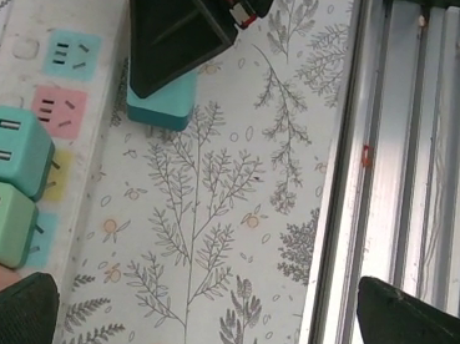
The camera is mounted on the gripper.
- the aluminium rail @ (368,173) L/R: right
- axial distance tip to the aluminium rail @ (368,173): 0.17 m
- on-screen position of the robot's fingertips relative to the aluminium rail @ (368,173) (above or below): below
